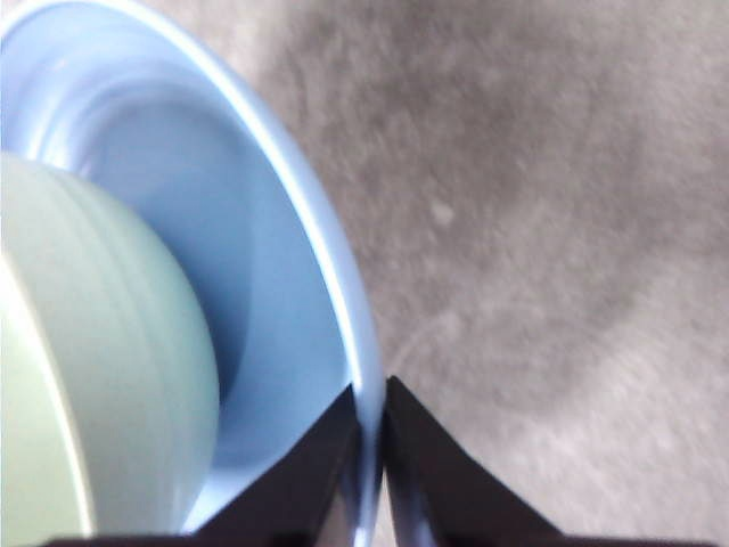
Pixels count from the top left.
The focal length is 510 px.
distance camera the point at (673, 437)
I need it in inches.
I'd estimate 6.3 in.

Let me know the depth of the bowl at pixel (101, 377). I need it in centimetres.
Approximately 10.3 cm.

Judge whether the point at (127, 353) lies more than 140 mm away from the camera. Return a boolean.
False

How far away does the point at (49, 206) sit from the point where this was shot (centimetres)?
About 11.4 cm.

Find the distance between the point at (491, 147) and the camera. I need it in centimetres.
Depth: 18.9 cm.

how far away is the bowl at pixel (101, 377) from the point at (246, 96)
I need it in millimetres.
It comes to 68 mm.

